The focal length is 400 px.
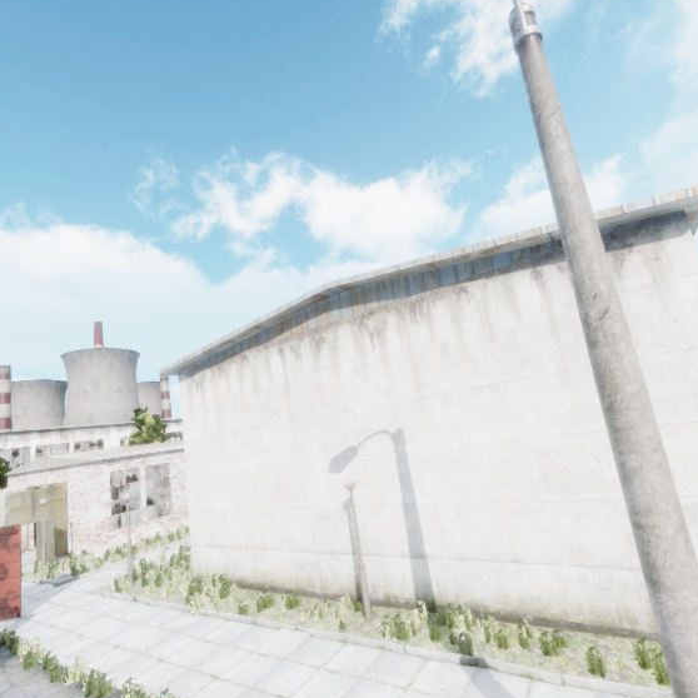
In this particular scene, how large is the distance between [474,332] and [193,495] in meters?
12.1

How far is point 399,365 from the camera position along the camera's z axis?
10.9m

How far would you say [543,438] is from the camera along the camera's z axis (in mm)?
8838

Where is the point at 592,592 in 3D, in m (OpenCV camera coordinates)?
(4.98, 4.98, 8.11)

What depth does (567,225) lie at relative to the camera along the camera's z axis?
155 inches

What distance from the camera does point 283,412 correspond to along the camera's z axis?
13.1 metres

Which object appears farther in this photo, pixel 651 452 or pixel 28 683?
pixel 28 683

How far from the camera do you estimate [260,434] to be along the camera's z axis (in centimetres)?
1357

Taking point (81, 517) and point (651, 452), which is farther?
point (81, 517)

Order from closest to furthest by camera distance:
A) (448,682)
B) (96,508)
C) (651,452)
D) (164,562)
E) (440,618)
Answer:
(651,452), (448,682), (440,618), (164,562), (96,508)

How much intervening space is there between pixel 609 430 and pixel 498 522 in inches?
258

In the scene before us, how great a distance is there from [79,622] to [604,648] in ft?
48.0

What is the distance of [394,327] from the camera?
11112mm

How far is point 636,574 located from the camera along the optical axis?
775cm

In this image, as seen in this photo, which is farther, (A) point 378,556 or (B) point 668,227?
(A) point 378,556

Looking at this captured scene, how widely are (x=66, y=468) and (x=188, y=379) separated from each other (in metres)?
14.0

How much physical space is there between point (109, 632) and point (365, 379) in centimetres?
1047

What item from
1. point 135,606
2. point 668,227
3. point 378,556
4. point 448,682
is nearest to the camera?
point 448,682

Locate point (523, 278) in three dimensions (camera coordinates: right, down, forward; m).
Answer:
(4.08, -1.64, 9.35)

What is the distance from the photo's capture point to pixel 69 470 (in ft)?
76.9

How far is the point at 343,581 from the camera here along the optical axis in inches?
446

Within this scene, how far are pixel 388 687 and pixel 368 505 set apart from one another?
4.21 metres

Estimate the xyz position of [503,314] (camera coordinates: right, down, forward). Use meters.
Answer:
(3.69, -0.81, 9.53)
